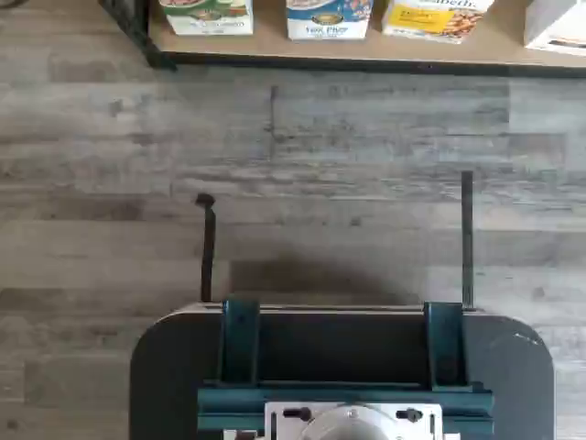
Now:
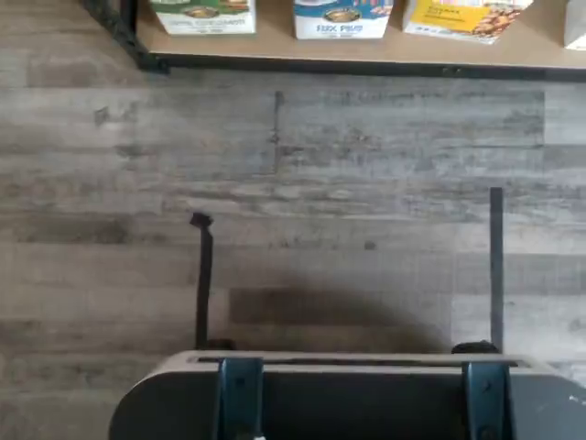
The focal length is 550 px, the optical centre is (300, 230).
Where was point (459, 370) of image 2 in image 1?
[421, 311]
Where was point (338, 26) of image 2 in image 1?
[325, 27]
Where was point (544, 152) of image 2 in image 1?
[509, 140]
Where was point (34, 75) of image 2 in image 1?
[56, 71]
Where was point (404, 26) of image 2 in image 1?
[382, 28]
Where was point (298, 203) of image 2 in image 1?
[291, 184]
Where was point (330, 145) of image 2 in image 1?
[320, 134]
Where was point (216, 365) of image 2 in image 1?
[220, 308]
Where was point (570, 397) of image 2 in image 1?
[516, 334]
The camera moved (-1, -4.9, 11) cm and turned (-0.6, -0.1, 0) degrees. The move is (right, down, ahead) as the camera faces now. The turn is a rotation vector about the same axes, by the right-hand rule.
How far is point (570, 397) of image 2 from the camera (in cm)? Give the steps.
Same point in image 1: (516, 334)
Lens distortion: small
Corrected for the turn = (516, 334) rotated by (0.6, 0.1, 0) degrees = (517, 328)
Disparity in y = 328 - 397 = -69 px
Pixels from centre = 328 - 230 = 98 px
Depth = (focal length × move down - pixels from centre × move ahead) / disparity = (550 × (-4.9) - 98 × 11) / (-69) = (-2695 - 1078) / (-69) = -3773 / (-69) = 54.7 cm
